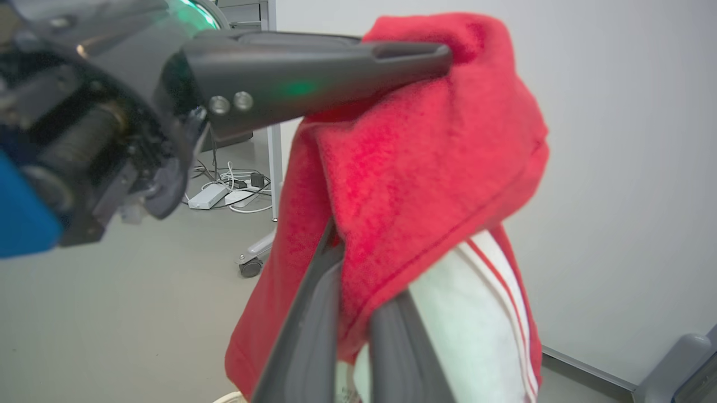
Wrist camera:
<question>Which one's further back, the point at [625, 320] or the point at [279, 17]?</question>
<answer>the point at [279, 17]</answer>
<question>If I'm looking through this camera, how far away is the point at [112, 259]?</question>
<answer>839 millimetres</answer>
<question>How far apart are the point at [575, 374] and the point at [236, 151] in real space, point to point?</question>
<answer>1996 millimetres</answer>
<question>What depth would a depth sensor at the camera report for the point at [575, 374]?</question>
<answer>596 millimetres</answer>
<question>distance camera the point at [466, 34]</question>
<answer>87 millimetres</answer>
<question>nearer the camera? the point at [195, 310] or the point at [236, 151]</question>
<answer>the point at [195, 310]</answer>
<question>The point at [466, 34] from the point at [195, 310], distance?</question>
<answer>833 millimetres</answer>
